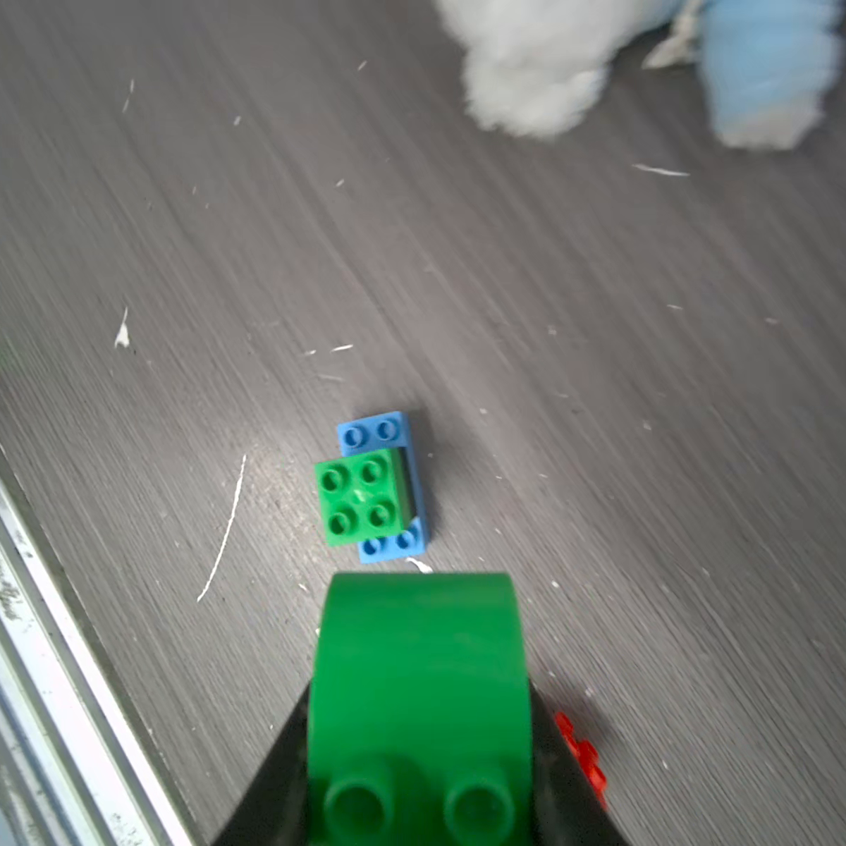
(1) Suppose the image is mirrored top-to-bottom; is the green curved brick near (418, 712) then positioned lower in it than the blue brick near (385, 430)?
[A] yes [B] no
Solution: [B]
(2) At a constant speed, which of the green curved brick near (418, 712) or the blue brick near (385, 430) would the camera reach sooner if heading straight for it?
[A] the blue brick [B] the green curved brick
Solution: [B]
(3) Which statement about distance from the camera is true: the blue brick near (385, 430) is nearer or the green curved brick near (418, 712) is nearer?
[A] the green curved brick is nearer [B] the blue brick is nearer
Solution: [A]
